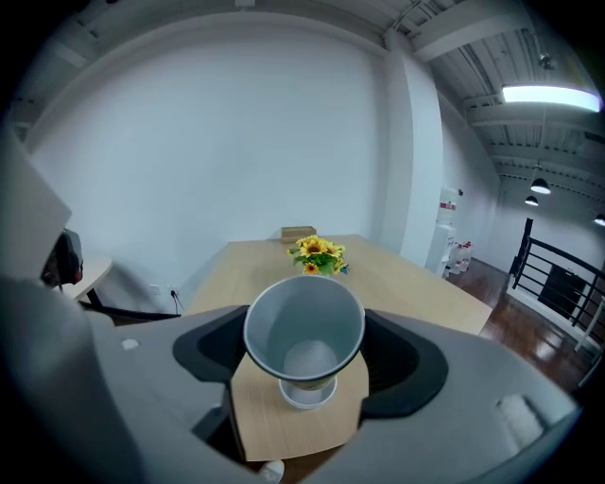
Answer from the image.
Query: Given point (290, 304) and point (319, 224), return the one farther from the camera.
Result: Point (319, 224), it's more distant.
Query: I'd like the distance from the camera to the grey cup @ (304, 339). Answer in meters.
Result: It's roughly 0.105 meters from the lens.
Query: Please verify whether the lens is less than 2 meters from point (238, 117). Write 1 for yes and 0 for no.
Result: 1
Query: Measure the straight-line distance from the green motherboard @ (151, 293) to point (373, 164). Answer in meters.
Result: This photo doesn't show any green motherboard.
